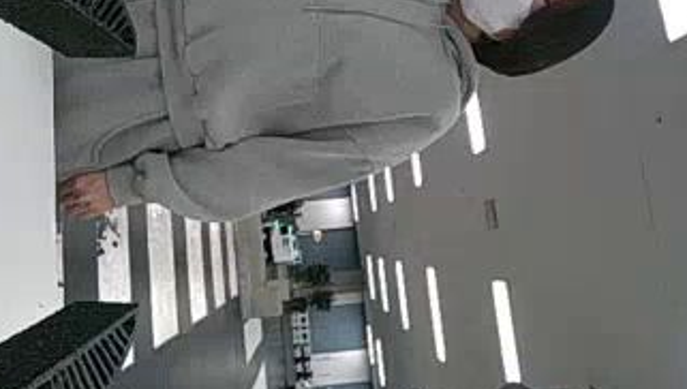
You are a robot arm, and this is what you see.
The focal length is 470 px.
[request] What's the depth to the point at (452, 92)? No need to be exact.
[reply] around 0.8 m
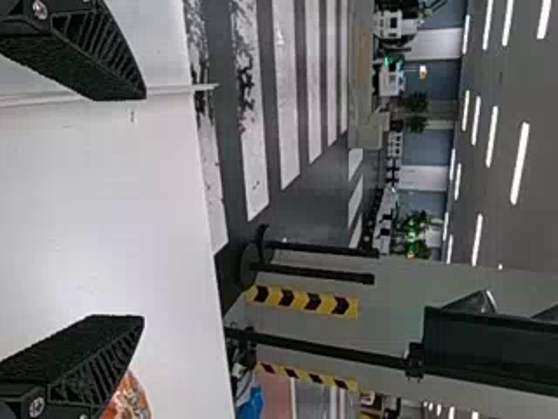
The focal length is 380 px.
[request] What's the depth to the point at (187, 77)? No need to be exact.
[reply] around 0.5 m
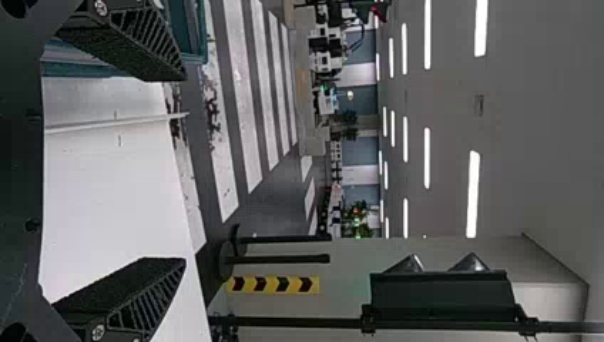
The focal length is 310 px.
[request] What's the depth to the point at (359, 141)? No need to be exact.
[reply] around 13.5 m
